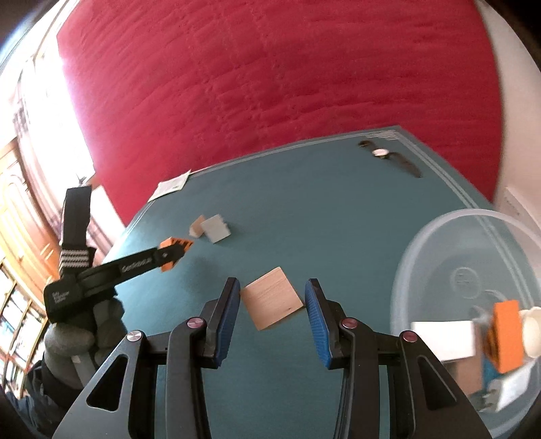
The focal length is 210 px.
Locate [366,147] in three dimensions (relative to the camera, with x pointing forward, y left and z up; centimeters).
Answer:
(39.0, -20.6, 17.5)

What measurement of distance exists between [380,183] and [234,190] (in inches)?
11.06

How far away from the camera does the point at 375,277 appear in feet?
0.59

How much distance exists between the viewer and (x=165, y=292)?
257 millimetres

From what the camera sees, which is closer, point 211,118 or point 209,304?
point 209,304

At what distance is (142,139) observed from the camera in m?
0.59

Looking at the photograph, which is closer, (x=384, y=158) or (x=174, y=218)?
(x=384, y=158)

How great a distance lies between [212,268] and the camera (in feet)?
0.87

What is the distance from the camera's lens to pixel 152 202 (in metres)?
0.56

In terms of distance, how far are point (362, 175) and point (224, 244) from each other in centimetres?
25.0

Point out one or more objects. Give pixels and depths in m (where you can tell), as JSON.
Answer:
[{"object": "plain wooden block", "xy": [272, 302], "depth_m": 0.111}, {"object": "clear plastic bowl", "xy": [439, 253]}]

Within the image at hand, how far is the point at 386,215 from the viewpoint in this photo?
9.26 inches

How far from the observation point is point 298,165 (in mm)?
413

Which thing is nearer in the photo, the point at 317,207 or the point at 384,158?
the point at 317,207

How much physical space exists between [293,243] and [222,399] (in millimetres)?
191

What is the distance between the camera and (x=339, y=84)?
419 millimetres

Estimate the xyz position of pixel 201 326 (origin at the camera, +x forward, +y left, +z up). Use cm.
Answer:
(7.4, 2.8, -3.9)

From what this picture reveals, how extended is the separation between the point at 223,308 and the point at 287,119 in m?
0.54
